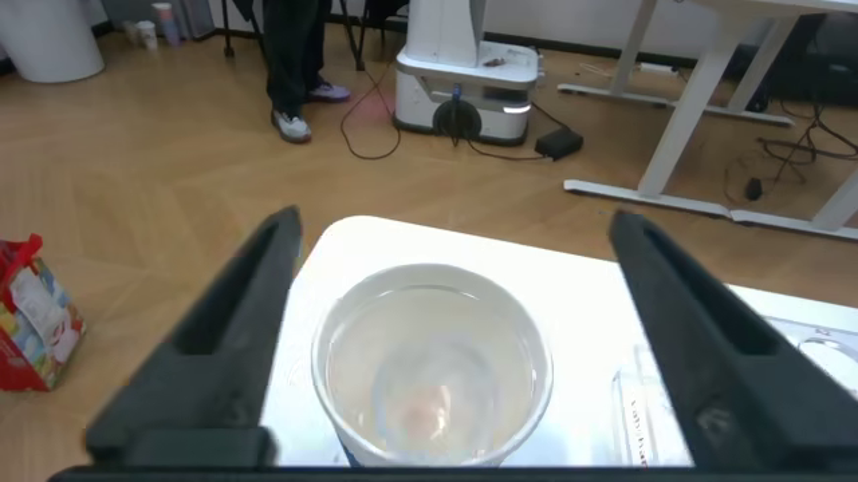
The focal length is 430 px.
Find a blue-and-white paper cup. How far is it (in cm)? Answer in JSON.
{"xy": [432, 362], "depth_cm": 14.8}
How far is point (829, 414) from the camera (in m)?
0.075
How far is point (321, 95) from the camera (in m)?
2.008
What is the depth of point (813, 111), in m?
2.337
